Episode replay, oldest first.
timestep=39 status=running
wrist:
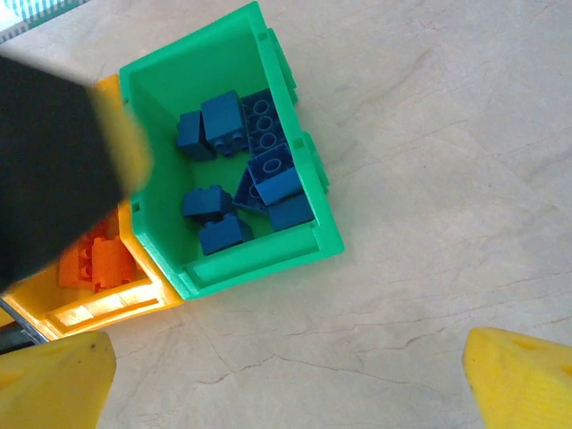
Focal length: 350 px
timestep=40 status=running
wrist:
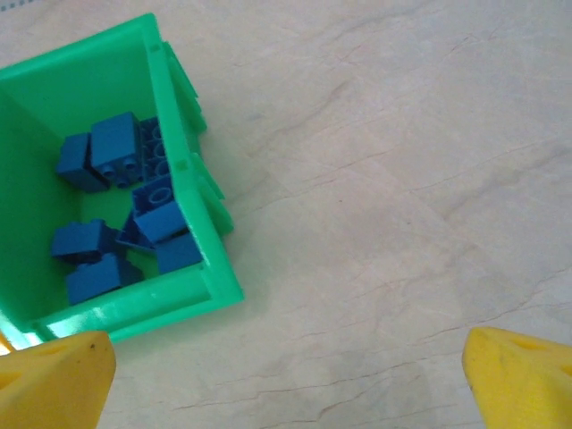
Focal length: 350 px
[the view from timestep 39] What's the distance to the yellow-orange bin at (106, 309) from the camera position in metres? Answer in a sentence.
As far as I can tell, the yellow-orange bin at (106, 309) is 0.258 m from the camera.
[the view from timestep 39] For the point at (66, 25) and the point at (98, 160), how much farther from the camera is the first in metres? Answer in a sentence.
Seen from the camera, the point at (66, 25) lies further off than the point at (98, 160) by about 0.346 m.
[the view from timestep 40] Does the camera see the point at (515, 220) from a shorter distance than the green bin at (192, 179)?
No
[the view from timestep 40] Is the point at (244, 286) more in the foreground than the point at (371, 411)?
No
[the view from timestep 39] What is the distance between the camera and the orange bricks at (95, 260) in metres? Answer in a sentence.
In camera coordinates, the orange bricks at (95, 260) have a depth of 0.285 m.
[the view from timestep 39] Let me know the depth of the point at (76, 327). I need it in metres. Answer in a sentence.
Seen from the camera, the point at (76, 327) lies at a depth of 0.267 m.
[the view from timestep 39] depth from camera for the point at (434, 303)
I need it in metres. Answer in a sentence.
The range from the camera to the point at (434, 303) is 0.228 m.
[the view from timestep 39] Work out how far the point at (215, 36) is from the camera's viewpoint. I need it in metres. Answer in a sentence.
The image puts the point at (215, 36) at a depth of 0.256 m.
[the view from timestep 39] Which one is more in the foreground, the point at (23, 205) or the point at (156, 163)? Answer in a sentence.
In the depth comparison of the point at (23, 205) and the point at (156, 163), the closer one is the point at (23, 205).
